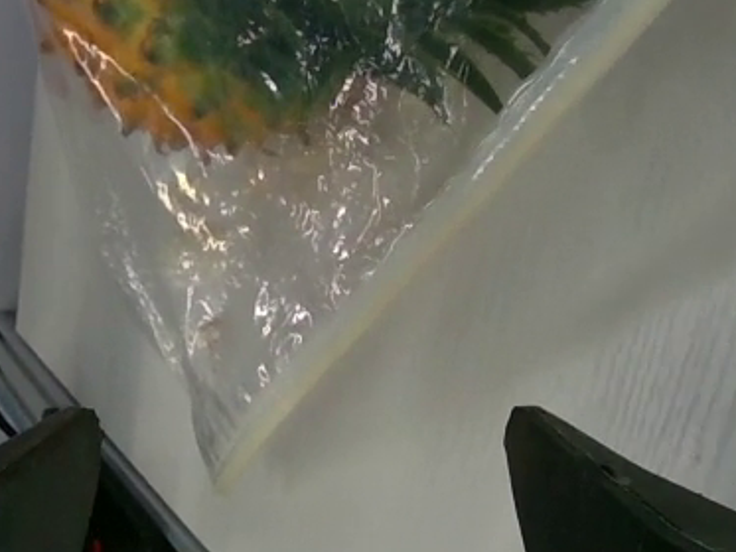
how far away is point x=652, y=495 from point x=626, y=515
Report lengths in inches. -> 0.2 inches
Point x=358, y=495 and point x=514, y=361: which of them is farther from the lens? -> point x=358, y=495
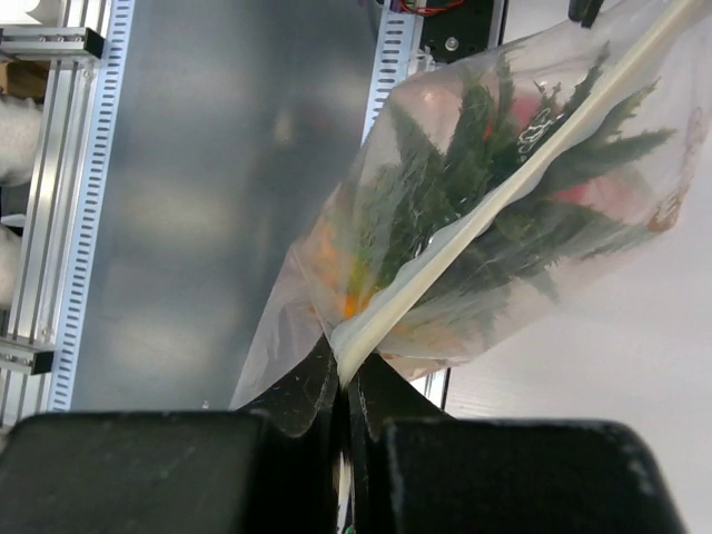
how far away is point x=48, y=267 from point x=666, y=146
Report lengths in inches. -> 28.5 inches
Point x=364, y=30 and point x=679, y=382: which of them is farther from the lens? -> point x=364, y=30
